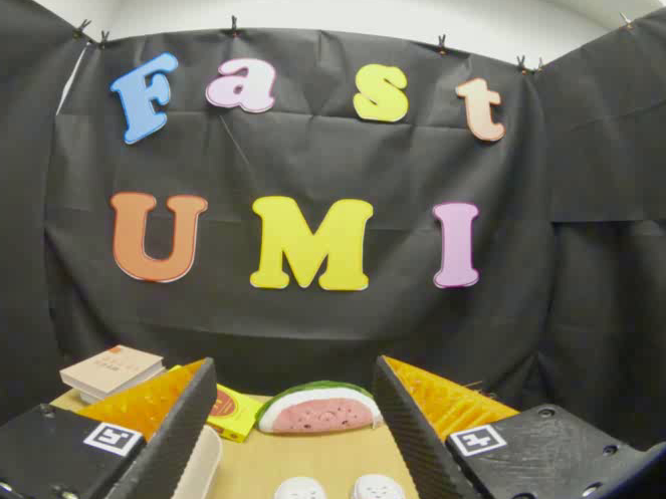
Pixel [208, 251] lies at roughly 86.2 centimetres from the camera.
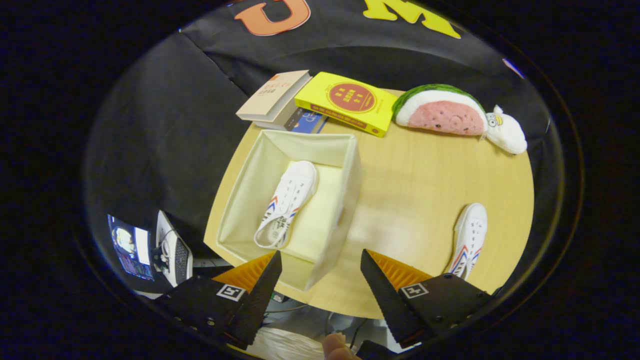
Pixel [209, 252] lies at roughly 80.1 centimetres from the camera.
